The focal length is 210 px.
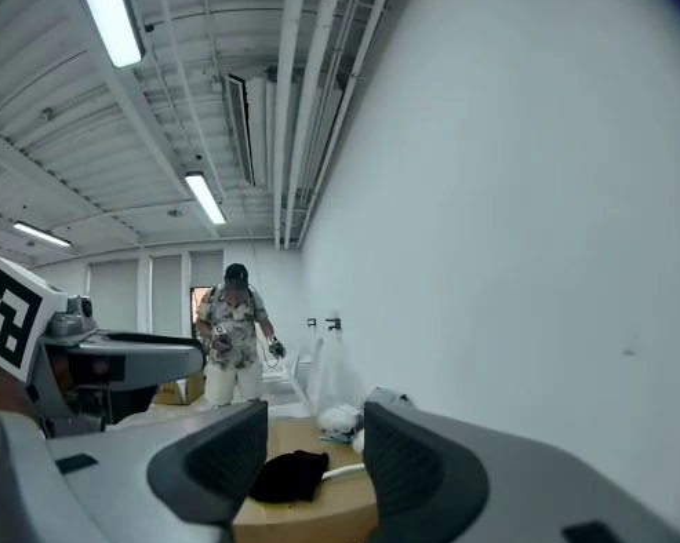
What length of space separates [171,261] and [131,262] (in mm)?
988

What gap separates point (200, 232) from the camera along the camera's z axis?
138.72 inches

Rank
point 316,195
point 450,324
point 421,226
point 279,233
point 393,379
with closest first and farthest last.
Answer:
point 450,324, point 421,226, point 393,379, point 316,195, point 279,233

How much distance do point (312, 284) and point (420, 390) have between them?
239.2 cm

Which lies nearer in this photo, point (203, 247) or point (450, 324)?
point (450, 324)

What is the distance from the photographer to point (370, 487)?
408mm

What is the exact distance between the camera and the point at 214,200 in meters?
2.26

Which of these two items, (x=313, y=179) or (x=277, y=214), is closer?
(x=313, y=179)

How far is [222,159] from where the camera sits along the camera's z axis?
201.1 cm

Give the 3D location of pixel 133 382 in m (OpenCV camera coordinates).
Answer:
(-0.137, 0.071, 0.086)

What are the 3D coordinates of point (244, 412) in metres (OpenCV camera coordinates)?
(-0.045, 0.067, 0.079)

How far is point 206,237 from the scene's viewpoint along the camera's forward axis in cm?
371.0

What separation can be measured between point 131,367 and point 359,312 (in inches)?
52.56

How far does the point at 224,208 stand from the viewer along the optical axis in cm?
295.3

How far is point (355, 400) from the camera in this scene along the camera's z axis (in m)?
1.35

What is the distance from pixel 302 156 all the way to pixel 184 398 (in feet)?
10.77

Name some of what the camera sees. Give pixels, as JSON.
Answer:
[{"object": "box", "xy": [295, 527]}]

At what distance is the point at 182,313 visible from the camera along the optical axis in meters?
3.34
